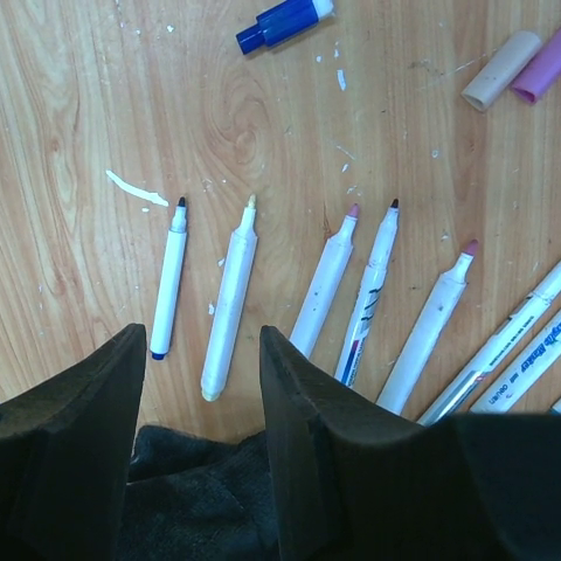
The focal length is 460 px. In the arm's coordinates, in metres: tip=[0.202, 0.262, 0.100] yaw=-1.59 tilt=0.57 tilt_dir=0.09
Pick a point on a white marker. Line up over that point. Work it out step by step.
White marker: pixel (239, 263)
Where the gripper would land: (220, 265)
Gap right in the picture ≈ 0.009 m
Gap up in the picture ≈ 0.003 m
Picture right, in the arm's axes = (cos(yaw), sin(yaw)) = (cos(-1.59), sin(-1.59)) = (-0.019, -1.000)
Picture up, in the arm's axes = (-sin(yaw), cos(yaw)) = (1.000, -0.019)
Move = gap right * picture right + gap up * picture up = 0.009 * (-0.019, -1.000) + 0.003 * (1.000, -0.019) = (0.003, -0.009) m
Target = tip + move = (0.202, 0.262) + (0.003, -0.009) = (0.205, 0.253) m
Length of the move = sqrt(0.003^2 + (-0.009)^2) = 0.009 m
Lined up to begin with (within 0.02 m)? 0.009 < 0.02, so yes
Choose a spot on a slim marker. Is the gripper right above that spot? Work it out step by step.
Slim marker: pixel (175, 236)
Where the gripper would land: (220, 265)
Gap right in the picture ≈ -0.022 m
Gap up in the picture ≈ 0.016 m
Picture right, in the arm's axes = (cos(yaw), sin(yaw)) = (cos(-1.59), sin(-1.59)) = (-0.019, -1.000)
Picture up, in the arm's axes = (-sin(yaw), cos(yaw)) = (1.000, -0.019)
Move = gap right * picture right + gap up * picture up = -0.022 * (-0.019, -1.000) + 0.016 * (1.000, -0.019) = (0.016, 0.022) m
Target = tip + move = (0.202, 0.262) + (0.016, 0.022) = (0.218, 0.284) m
Length of the move = sqrt(0.016^2 + 0.022^2) = 0.027 m
Lined up (within 0.02 m)? 0.027 >= 0.02, so no
